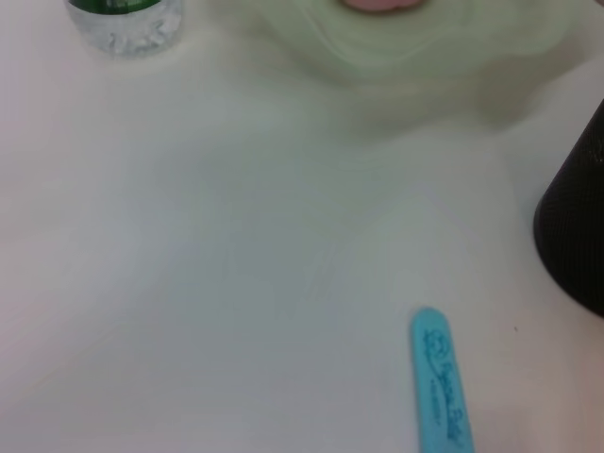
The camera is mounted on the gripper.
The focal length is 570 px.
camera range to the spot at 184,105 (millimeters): 286
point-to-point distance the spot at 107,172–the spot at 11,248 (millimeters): 52
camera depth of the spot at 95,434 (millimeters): 201
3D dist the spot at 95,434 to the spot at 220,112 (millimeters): 156
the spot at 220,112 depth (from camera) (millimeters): 283
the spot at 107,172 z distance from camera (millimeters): 263
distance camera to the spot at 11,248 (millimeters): 241
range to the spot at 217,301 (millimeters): 229
